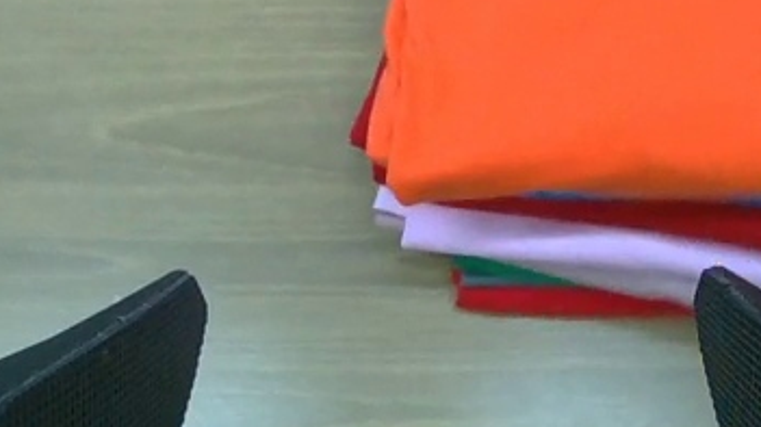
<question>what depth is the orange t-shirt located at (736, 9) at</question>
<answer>31.4 cm.</answer>
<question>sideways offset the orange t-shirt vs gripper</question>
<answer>Right by 10.2 cm.</answer>
